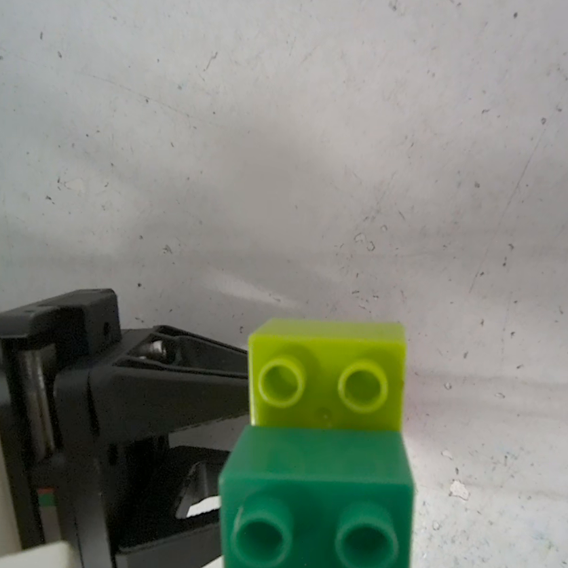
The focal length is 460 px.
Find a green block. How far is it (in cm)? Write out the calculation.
Pixel: (325, 367)
Edge pixels: (249, 371), (404, 377)
Size in pixels = sqrt((404 - 249)^2 + (377 - 371)^2) = 155 px
Actual size: about 2.9 cm
Depth = focal length * actual size / size in pixels = 460 * 2.9 / 155 = 8.6 cm
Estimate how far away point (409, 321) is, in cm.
18.4
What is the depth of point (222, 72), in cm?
17.7
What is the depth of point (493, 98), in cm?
16.4
